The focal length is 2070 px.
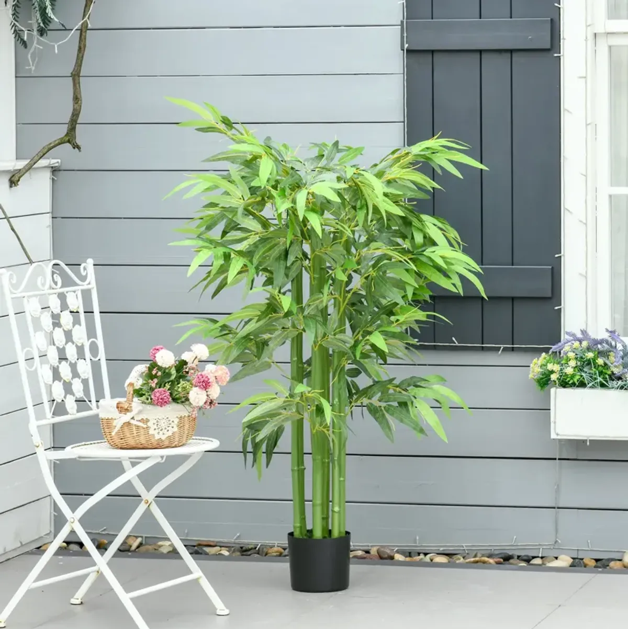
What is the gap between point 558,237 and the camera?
7.43m

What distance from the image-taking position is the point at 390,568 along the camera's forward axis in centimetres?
738

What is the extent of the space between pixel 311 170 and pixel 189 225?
1.65 metres

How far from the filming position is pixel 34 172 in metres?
7.90

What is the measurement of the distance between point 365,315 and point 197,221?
1595 mm

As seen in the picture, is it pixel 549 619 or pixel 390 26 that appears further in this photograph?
pixel 390 26

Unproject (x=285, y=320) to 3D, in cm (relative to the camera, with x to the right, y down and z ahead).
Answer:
(-9, 2, 661)

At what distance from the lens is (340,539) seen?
673 centimetres

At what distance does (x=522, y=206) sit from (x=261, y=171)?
168 centimetres

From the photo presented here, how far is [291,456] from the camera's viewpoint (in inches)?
276

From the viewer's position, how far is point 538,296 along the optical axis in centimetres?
745

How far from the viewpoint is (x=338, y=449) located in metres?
6.73

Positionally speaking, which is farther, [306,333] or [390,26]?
[390,26]

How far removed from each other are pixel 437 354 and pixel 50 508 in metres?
1.70

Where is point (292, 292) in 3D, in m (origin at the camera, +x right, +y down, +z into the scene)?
(-0.07, -0.07, 6.76)

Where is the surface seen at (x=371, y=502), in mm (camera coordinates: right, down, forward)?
(218, 708, 7820)

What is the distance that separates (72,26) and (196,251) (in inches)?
84.2

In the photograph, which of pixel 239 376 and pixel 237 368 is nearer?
pixel 239 376

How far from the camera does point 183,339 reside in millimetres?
7121

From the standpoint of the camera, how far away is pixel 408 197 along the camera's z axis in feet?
22.7

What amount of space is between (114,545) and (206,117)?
4.55ft
